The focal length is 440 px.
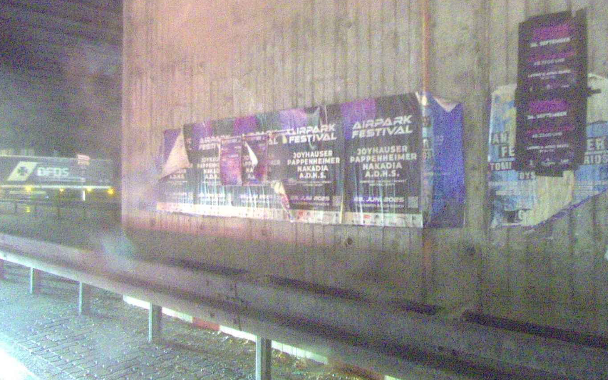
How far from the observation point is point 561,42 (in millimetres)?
2277

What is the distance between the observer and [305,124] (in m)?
3.33

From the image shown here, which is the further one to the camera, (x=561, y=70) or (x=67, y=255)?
(x=67, y=255)

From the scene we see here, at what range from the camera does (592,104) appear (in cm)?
218

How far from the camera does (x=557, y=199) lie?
2292mm

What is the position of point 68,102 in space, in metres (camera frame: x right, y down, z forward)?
(-10.08, -3.66, 18.91)

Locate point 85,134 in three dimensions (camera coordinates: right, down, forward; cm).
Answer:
(-1606, -398, 3255)

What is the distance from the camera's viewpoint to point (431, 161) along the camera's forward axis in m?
2.74

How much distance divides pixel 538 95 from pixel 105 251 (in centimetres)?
852

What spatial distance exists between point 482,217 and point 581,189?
52cm

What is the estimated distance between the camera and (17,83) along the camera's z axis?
15683 mm

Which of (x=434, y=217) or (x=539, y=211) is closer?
(x=539, y=211)

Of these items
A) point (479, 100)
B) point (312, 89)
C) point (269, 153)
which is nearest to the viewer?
point (479, 100)

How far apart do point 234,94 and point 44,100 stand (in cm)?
1872

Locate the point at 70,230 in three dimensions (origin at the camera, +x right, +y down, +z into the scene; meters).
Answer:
(-7.12, 1.18, 13.58)

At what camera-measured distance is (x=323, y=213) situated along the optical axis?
322cm

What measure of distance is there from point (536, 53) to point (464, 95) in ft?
1.43

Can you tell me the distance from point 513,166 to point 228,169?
7.56ft

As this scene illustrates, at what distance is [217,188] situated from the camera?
3.99 metres

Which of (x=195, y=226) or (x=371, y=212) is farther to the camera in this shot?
(x=195, y=226)

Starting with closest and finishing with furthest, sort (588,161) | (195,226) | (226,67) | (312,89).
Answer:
1. (588,161)
2. (312,89)
3. (226,67)
4. (195,226)

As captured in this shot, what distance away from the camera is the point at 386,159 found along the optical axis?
2.90 metres

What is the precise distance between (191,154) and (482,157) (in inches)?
106
